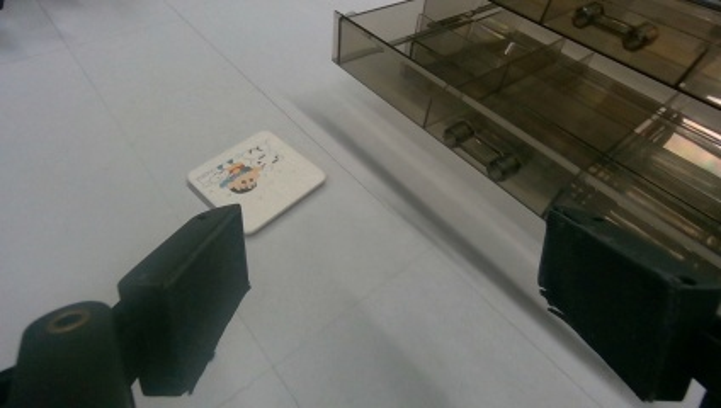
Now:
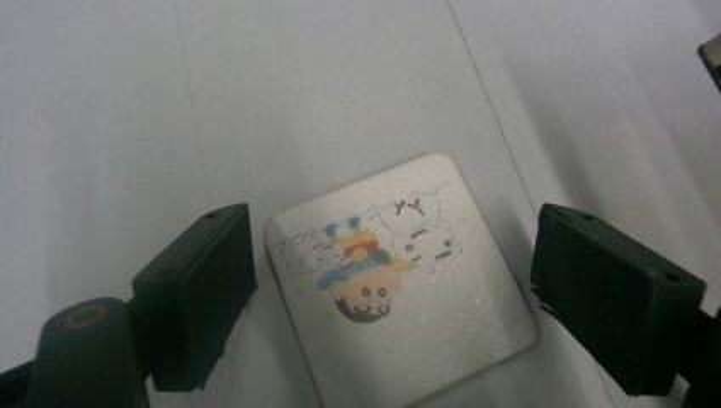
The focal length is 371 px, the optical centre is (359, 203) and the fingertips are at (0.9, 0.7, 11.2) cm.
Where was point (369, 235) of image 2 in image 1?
[239, 163]
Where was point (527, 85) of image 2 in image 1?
[299, 103]
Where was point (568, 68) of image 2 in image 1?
[316, 94]
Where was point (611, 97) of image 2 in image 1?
[337, 98]
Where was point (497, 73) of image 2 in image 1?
[283, 102]
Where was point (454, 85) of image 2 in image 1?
[264, 109]
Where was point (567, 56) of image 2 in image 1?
[314, 90]
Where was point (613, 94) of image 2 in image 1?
[338, 97]
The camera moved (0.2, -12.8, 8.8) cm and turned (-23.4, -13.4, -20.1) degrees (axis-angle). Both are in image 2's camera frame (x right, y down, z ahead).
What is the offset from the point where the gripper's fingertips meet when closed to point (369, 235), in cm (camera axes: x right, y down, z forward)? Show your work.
In image 1: (239, 163)
Lens distortion: small
Corrected for the turn = (239, 163) rotated by (23.4, 13.4, 20.1) degrees = (370, -29)
Disparity in y = -29 - 235 = -264 px
Pixels from centre = -29 - 203 = -232 px
Depth = (focal length * move down - pixels from centre * move ahead) / disparity = (371 * (-12.8) - (-232) * 8.8) / (-264) = (-4748.8 - (-2041.6)) / (-264) = -2707.2 / (-264) = 10.3 cm
Right of the camera = (x - centre x) * depth / focal length = (369 - 359) * 10.3 / 371 = 0.3 cm
Down from the camera = (y - centre y) * depth / focal length = (235 - 203) * 10.3 / 371 = 0.9 cm
From the fingertips = (right, down, depth) - fingertips = (0.3, 0.9, 10.3) - (0.9, 0.7, 11.2) = (-0.6, 0.2, -0.9) cm
Would closing now pinch that exact spot? yes
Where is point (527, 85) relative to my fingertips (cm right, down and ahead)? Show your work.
In image 1: (299, 103)
Lens distortion: small
Corrected for the turn = (299, 103) rotated by (23.4, 13.4, 20.1) degrees = (460, -92)
Disparity in y = -92 - 85 = -177 px
Pixels from centre = -92 - 203 = -295 px
Depth = (focal length * move down - pixels from centre * move ahead) / disparity = (371 * (-12.8) - (-295) * 8.8) / (-177) = (-4748.8 - (-2596)) / (-177) = -2152.8 / (-177) = 12.2 cm
Right of the camera = (x - centre x) * depth / focal length = (527 - 359) * 12.2 / 371 = 5.5 cm
Down from the camera = (y - centre y) * depth / focal length = (85 - 203) * 12.2 / 371 = -3.9 cm
From the fingertips = (right, down, depth) - fingertips = (5.5, -3.9, 12.2) - (0.9, 0.7, 11.2) = (4.6, -4.6, 1.0) cm
Would closing now pinch that exact spot? no
